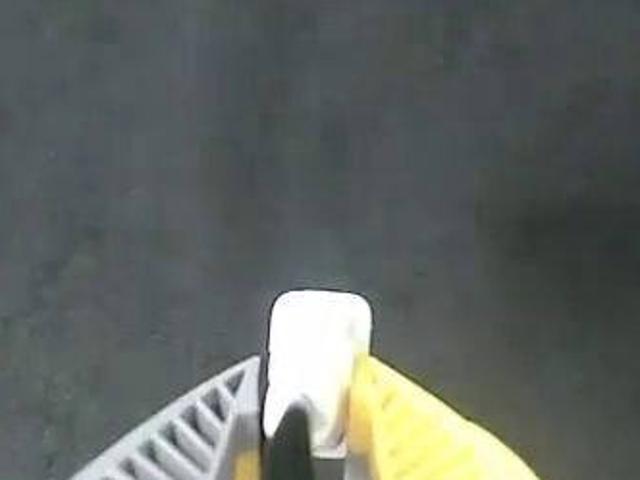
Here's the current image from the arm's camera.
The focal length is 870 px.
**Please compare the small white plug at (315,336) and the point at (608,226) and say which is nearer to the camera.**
The small white plug at (315,336)

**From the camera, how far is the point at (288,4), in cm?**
21.7 centimetres

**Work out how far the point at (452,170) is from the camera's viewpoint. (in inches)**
8.3 inches

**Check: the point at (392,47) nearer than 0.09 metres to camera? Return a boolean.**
False

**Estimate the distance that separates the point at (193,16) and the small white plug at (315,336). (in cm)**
11.8 centimetres

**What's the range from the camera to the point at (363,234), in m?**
0.212 metres

